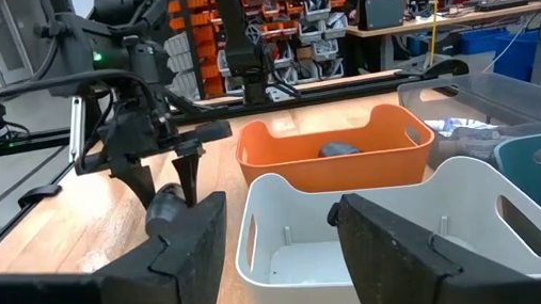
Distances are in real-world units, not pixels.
Going straight from the spot at pixel (169,118) to the spot at pixel (226,105) covers 0.506 metres.
Ranking the spot at pixel (382,143) and the spot at pixel (65,81) by depth, the farther comes out as the spot at pixel (382,143).
In camera coordinates, the spot at pixel (205,202) has a depth of 0.093 metres.
Seen from the camera, the spot at pixel (58,193) lies at a depth of 0.583 metres.
The z-distance from the camera to the spot at pixel (296,230) is 0.383 metres.
The spot at pixel (226,105) is at a depth of 0.881 metres.
The spot at pixel (169,118) appears at a camera distance of 0.382 metres.
In the real scene, the spot at pixel (65,81) and the spot at pixel (58,193) are separated by 0.382 metres, point to point.
